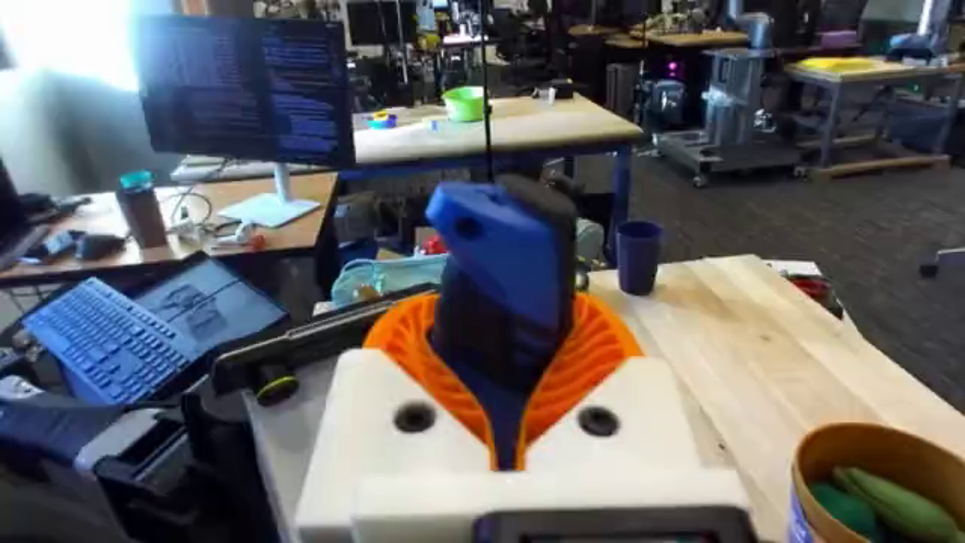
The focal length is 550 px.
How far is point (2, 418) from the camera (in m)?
0.368
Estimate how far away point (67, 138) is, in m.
2.406
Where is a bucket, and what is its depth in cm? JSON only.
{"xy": [463, 98], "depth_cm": 227.5}
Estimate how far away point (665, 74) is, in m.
4.309
